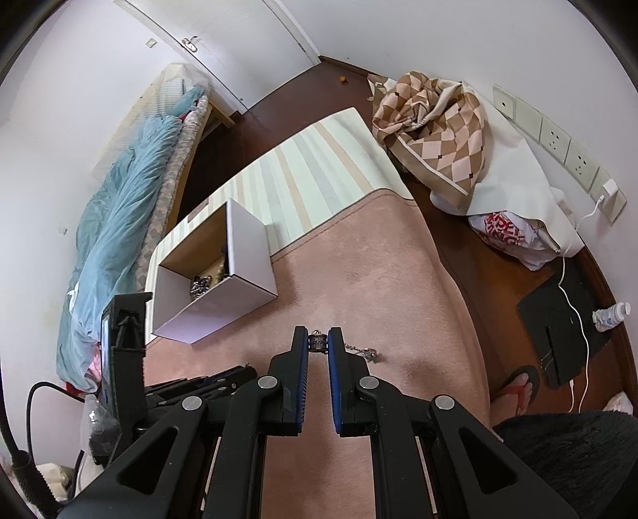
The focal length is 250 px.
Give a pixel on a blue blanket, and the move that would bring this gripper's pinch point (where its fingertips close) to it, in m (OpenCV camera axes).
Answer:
(120, 223), offset (-0.606, -0.185, 0.437)

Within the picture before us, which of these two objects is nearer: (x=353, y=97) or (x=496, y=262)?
(x=496, y=262)

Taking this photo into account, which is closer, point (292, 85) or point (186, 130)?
point (186, 130)

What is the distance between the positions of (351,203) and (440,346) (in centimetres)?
18.2

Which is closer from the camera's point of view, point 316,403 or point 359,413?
point 359,413

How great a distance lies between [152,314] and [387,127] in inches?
27.61

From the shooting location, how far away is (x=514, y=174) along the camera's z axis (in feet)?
1.34

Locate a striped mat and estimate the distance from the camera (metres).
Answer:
(311,167), 0.341 metres

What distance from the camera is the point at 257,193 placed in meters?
0.38

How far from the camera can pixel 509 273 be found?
0.51 metres

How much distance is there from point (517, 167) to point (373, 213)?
48.8cm

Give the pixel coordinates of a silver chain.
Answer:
[359, 351]

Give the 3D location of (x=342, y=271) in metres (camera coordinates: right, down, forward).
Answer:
(0.026, -0.001, 0.249)

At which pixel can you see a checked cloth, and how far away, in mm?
(435, 131), 569 mm

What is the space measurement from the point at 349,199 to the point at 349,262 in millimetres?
81

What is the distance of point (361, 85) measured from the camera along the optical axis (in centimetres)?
119.9

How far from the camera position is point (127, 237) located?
21.90 inches

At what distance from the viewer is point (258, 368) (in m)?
0.25

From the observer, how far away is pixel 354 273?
0.791 ft

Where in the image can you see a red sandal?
(518, 390)

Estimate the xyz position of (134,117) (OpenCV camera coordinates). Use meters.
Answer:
(-1.692, -1.426, 1.457)

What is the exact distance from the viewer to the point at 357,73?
49.70 inches

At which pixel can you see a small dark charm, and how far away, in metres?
[318,343], 0.120 metres
